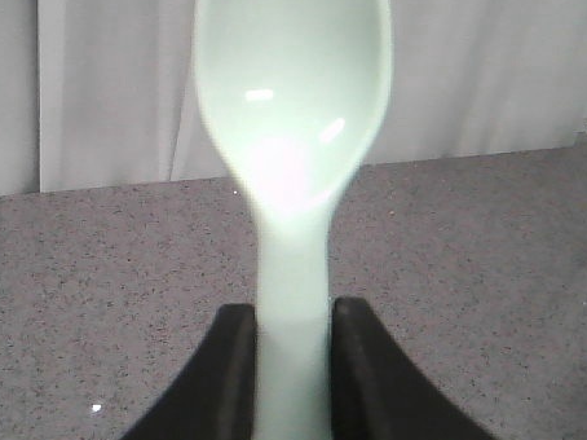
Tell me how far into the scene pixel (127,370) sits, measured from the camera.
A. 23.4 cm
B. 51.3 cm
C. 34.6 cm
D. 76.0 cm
B
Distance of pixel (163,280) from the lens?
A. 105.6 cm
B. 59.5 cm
B
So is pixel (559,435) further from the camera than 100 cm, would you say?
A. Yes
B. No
B
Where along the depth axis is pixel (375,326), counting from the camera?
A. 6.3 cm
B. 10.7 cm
B
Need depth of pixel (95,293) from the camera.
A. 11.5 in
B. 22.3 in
B
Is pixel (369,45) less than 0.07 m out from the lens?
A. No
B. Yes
A
